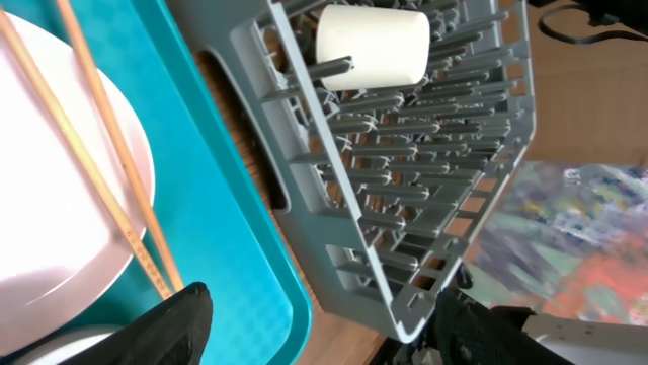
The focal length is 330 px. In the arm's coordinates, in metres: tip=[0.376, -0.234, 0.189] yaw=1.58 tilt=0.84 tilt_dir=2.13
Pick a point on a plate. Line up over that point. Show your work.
Plate: pixel (66, 254)
Spot straight below the gripper: (149, 222)
Offset right in the image ~ -0.042 m
Offset up in the image ~ -0.019 m
Image right, in the arm's axes = (cos(yaw), sin(yaw)) = (cos(1.58), sin(1.58)) = (-0.009, 1.000)
Image up, in the arm's axes = (-sin(yaw), cos(yaw)) = (-1.000, -0.009)
Move = offset right * image right + offset up * image up = -0.042 * (-0.009, 1.000) + (-0.019) * (-1.000, -0.009) = (0.019, -0.042) m
Goal = tip + move = (0.376, -0.234) + (0.019, -0.042) = (0.395, -0.276) m
Distance to move = sqrt(0.019**2 + (-0.042)**2) = 0.046 m
Already lined up (within 0.02 m)? 0.046 >= 0.02, so no
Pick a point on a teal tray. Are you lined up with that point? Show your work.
Teal tray: pixel (228, 249)
Spot straight below the gripper: (149, 222)
Offset right in the image ~ 0.072 m
Offset up in the image ~ -0.037 m
Image right, in the arm's axes = (cos(yaw), sin(yaw)) = (cos(1.58), sin(1.58)) = (-0.009, 1.000)
Image up, in the arm's axes = (-sin(yaw), cos(yaw)) = (-1.000, -0.009)
Move = offset right * image right + offset up * image up = 0.072 * (-0.009, 1.000) + (-0.037) * (-1.000, -0.009) = (0.036, 0.072) m
Goal = tip + move = (0.376, -0.234) + (0.036, 0.072) = (0.412, -0.162) m
Distance to move = sqrt(0.036**2 + 0.072**2) = 0.080 m
Lined up (within 0.02 m)? 0.080 >= 0.02, so no
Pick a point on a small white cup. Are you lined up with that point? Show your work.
Small white cup: pixel (381, 35)
Spot straight below the gripper: (149, 222)
Offset right in the image ~ 0.152 m
Offset up in the image ~ 0.142 m
Image right, in the arm's axes = (cos(yaw), sin(yaw)) = (cos(1.58), sin(1.58)) = (-0.009, 1.000)
Image up, in the arm's axes = (-sin(yaw), cos(yaw)) = (-1.000, -0.009)
Move = offset right * image right + offset up * image up = 0.152 * (-0.009, 1.000) + 0.142 * (-1.000, -0.009) = (-0.143, 0.151) m
Goal = tip + move = (0.376, -0.234) + (-0.143, 0.151) = (0.233, -0.083) m
Distance to move = sqrt((-0.143)**2 + 0.151**2) = 0.208 m
Lined up (within 0.02 m)? 0.208 >= 0.02, so no
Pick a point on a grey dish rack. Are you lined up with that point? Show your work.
Grey dish rack: pixel (386, 153)
Spot straight below the gripper: (149, 222)
Offset right in the image ~ 0.226 m
Offset up in the image ~ 0.052 m
Image right, in the arm's axes = (cos(yaw), sin(yaw)) = (cos(1.58), sin(1.58)) = (-0.009, 1.000)
Image up, in the arm's axes = (-sin(yaw), cos(yaw)) = (-1.000, -0.009)
Move = offset right * image right + offset up * image up = 0.226 * (-0.009, 1.000) + 0.052 * (-1.000, -0.009) = (-0.054, 0.226) m
Goal = tip + move = (0.376, -0.234) + (-0.054, 0.226) = (0.322, -0.008) m
Distance to move = sqrt((-0.054)**2 + 0.226**2) = 0.232 m
Lined up (within 0.02 m)? 0.232 >= 0.02, so no
